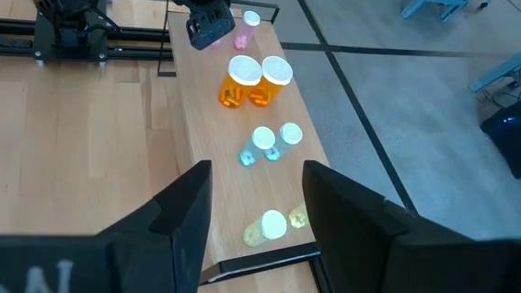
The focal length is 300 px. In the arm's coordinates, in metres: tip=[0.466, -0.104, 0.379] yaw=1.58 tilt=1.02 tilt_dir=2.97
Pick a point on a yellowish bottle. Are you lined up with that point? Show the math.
Yellowish bottle: pixel (266, 229)
Where the gripper would land, going straight down: below the image
Offset right in the image ≈ 0.081 m
Offset up in the image ≈ 0.038 m
Image right, in the arm's axes = (cos(yaw), sin(yaw)) = (cos(1.58), sin(1.58)) = (-0.009, 1.000)
Image up, in the arm's axes = (-sin(yaw), cos(yaw)) = (-1.000, -0.009)
Move = offset right · image right + offset up · image up = 0.081 · (-0.009, 1.000) + 0.038 · (-1.000, -0.009) = (-0.039, 0.081) m
Goal = tip + move = (0.466, -0.104) + (-0.039, 0.081) = (0.427, -0.023) m
Length of the move = √((-0.039)² + 0.081²) = 0.090 m
Lined up (within 0.02 m)? 0.090 ≥ 0.02, so no
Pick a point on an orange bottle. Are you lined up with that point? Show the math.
Orange bottle: pixel (243, 76)
Where the gripper would land, going straight down: below the image
Offset right in the image ≈ 0.060 m
Offset up in the image ≈ 0.227 m
Image right, in the arm's axes = (cos(yaw), sin(yaw)) = (cos(1.58), sin(1.58)) = (-0.009, 1.000)
Image up, in the arm's axes = (-sin(yaw), cos(yaw)) = (-1.000, -0.009)
Move = offset right · image right + offset up · image up = 0.060 · (-0.009, 1.000) + 0.227 · (-1.000, -0.009) = (-0.228, 0.058) m
Goal = tip + move = (0.466, -0.104) + (-0.228, 0.058) = (0.238, -0.046) m
Length of the move = √((-0.228)² + 0.058²) = 0.235 m
Lined up (within 0.02 m)? 0.235 ≥ 0.02, so no
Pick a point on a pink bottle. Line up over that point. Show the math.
Pink bottle: pixel (251, 19)
Where the gripper would land, going straight down: below the image
Offset right in the image ≈ 0.077 m
Offset up in the image ≈ 0.355 m
Image right, in the arm's axes = (cos(yaw), sin(yaw)) = (cos(1.58), sin(1.58)) = (-0.009, 1.000)
Image up, in the arm's axes = (-sin(yaw), cos(yaw)) = (-1.000, -0.009)
Move = offset right · image right + offset up · image up = 0.077 · (-0.009, 1.000) + 0.355 · (-1.000, -0.009) = (-0.356, 0.074) m
Goal = tip + move = (0.466, -0.104) + (-0.356, 0.074) = (0.110, -0.030) m
Length of the move = √((-0.356)² + 0.074²) = 0.364 m
Lined up before the move (within 0.02 m)? 0.364 ≥ 0.02, so no
